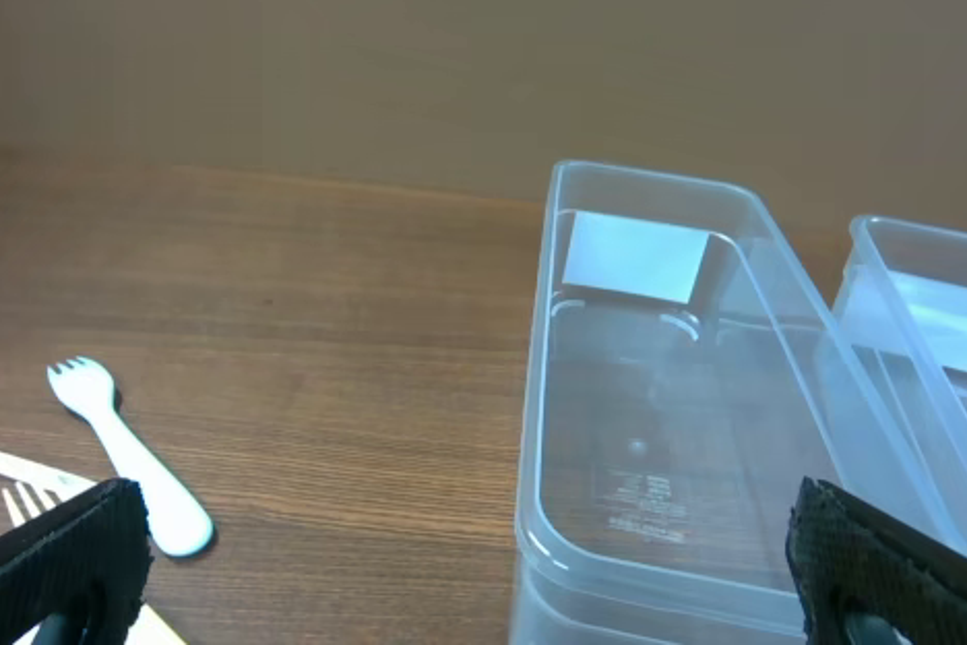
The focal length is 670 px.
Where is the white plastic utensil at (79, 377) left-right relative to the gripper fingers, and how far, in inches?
Left by 8.2 inches.
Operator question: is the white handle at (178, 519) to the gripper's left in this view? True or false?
True.
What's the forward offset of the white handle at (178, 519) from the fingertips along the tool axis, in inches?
Approx. 5.4 inches.
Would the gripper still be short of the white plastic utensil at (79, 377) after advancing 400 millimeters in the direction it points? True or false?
False.
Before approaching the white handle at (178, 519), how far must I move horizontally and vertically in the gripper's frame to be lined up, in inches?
Left by 4.9 inches, down by 5.7 inches.
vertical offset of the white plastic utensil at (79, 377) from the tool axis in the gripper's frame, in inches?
Down by 5.1 inches.
